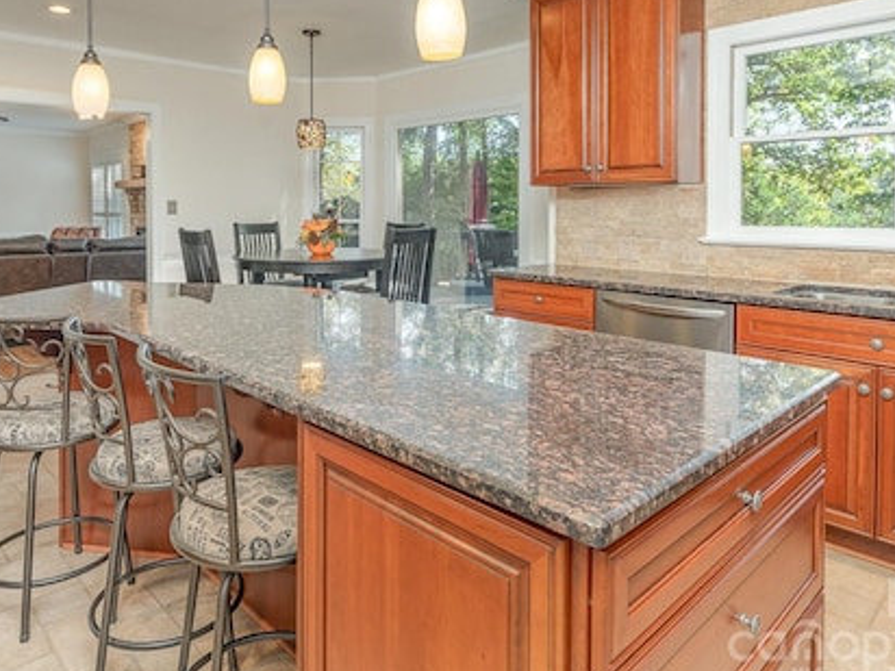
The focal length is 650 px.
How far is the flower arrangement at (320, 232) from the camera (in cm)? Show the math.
Edges: (327, 206), (326, 258)
Actual size ≈ 31.9 cm
Size in pixels = √((327 − 326)² + (258 − 206)²) = 52 px
Distance from the camera = focal length × actual size ÷ size in pixels = 650 × 31.9 ÷ 52 = 398.8 cm
